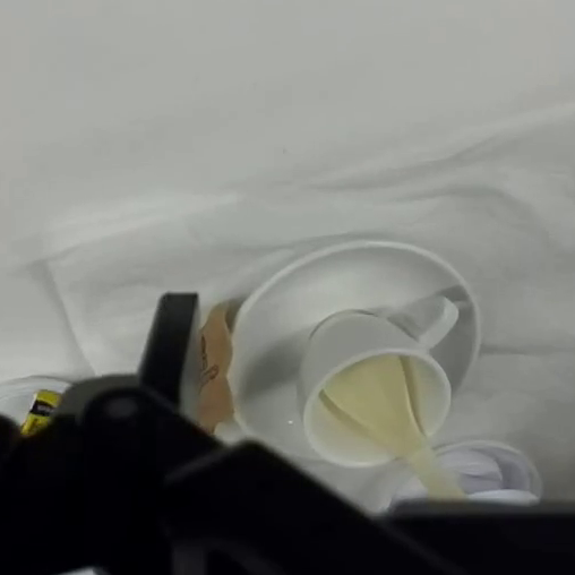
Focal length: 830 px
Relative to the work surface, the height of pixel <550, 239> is 0 millimeters.
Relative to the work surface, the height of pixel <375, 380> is 35 millimeters.
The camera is 306 millimeters above the work surface.
